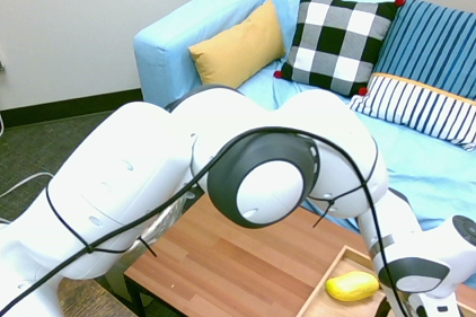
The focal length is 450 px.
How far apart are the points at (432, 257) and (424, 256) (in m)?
0.013
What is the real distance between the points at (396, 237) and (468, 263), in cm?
11.8
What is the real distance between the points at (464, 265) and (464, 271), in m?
0.016
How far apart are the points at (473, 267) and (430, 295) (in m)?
0.092
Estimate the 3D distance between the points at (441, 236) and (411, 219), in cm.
6.0
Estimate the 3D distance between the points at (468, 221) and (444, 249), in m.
0.069
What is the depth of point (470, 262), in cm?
72.5
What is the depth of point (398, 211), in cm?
77.3
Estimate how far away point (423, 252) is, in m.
0.716
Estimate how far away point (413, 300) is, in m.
0.821
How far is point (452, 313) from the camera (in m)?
0.795
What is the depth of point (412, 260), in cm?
71.2
